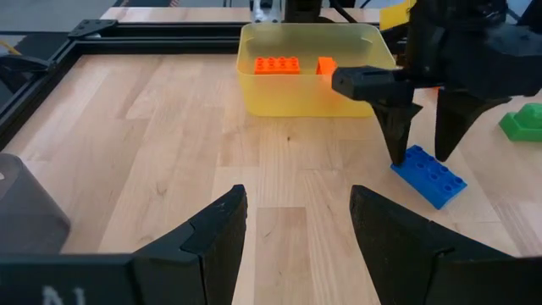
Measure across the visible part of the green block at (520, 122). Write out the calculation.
True size ≈ 3.5 cm
Edge pixels: (520, 110), (520, 140)
Size in pixels = 140 − 110 = 30 px
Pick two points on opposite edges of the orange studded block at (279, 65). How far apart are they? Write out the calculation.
True size ≈ 6.0 cm
Edge pixels: (255, 65), (298, 65)
Size in pixels = 298 − 255 = 43 px
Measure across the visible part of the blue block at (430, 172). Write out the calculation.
True size ≈ 3.5 cm
Edge pixels: (416, 189), (439, 163)
Size in pixels = √((439 − 416)² + (189 − 163)²) = 35 px
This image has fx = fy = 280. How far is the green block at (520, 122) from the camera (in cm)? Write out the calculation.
Distance from the camera = focal length × true size / size in pixels = 280 × 3.5 / 30 = 32.7 cm
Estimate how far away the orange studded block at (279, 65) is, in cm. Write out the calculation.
Distance from the camera = focal length × true size / size in pixels = 280 × 6.0 / 43 = 39.1 cm
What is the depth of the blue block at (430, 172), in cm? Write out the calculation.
Distance from the camera = focal length × true size / size in pixels = 280 × 3.5 / 35 = 28.0 cm
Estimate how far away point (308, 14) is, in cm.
42.6
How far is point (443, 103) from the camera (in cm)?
27.3
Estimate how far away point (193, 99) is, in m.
0.372
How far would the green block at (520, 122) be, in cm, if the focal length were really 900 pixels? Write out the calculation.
Distance from the camera = focal length × true size / size in pixels = 900 × 3.5 / 30 = 105.0 cm
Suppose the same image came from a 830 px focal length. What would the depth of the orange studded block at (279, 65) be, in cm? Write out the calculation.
Distance from the camera = focal length × true size / size in pixels = 830 × 6.0 / 43 = 115.8 cm
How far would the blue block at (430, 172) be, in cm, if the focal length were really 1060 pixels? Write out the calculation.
Distance from the camera = focal length × true size / size in pixels = 1060 × 3.5 / 35 = 106.0 cm
